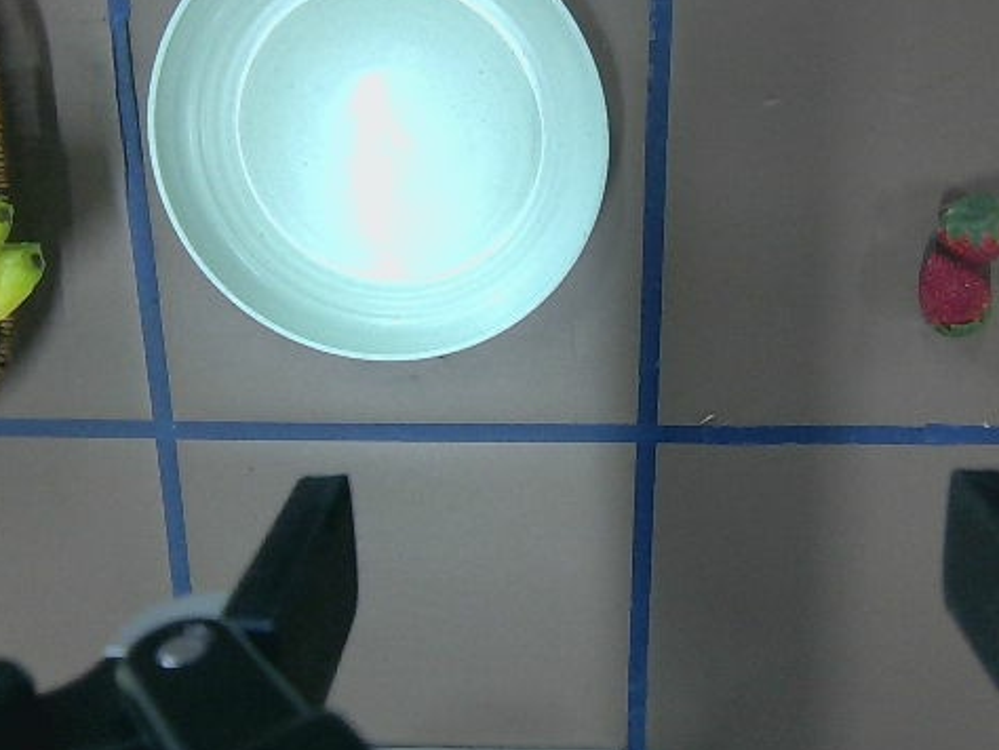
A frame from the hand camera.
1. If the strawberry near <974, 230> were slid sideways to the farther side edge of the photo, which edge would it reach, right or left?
left
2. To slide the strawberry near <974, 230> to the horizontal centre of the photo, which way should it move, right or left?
left
